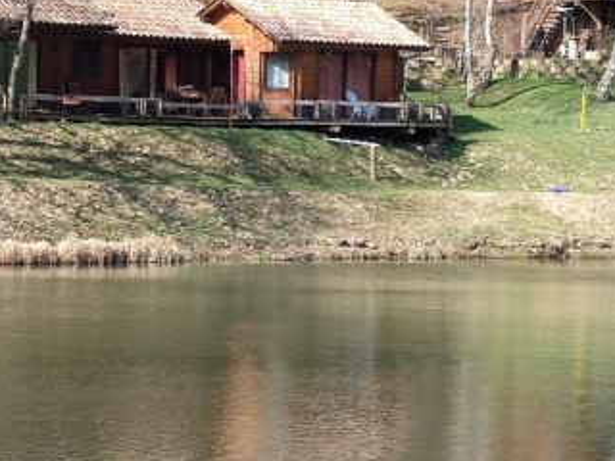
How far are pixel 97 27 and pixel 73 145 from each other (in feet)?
24.2

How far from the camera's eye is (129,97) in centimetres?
5972

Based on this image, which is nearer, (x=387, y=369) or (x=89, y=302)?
(x=387, y=369)

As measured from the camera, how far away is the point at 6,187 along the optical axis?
48.5 m

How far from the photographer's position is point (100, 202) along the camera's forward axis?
4870 cm

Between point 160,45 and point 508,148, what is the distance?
43.4 feet

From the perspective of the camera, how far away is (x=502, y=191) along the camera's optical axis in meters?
54.0

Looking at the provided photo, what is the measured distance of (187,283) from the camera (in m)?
41.9

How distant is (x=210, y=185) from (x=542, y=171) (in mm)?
11421

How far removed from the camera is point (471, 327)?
35.7 meters

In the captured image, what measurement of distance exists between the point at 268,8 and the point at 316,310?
2550cm

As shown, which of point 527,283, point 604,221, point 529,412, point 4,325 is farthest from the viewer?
point 604,221

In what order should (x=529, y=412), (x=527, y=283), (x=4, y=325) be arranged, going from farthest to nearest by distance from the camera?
(x=527, y=283)
(x=4, y=325)
(x=529, y=412)

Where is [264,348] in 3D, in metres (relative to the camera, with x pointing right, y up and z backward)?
(-0.82, -2.24, -32.58)

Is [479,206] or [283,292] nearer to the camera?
[283,292]

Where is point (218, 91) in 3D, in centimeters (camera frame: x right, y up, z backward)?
(-319, 499, -6181)

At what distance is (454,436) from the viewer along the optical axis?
2502 cm

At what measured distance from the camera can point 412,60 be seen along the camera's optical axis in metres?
70.6

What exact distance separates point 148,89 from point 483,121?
1219 cm

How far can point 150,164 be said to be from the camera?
52480 mm

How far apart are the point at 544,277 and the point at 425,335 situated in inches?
423

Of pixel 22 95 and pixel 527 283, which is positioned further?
pixel 22 95

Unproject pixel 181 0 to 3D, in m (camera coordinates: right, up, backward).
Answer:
(-4.70, 8.60, -64.68)
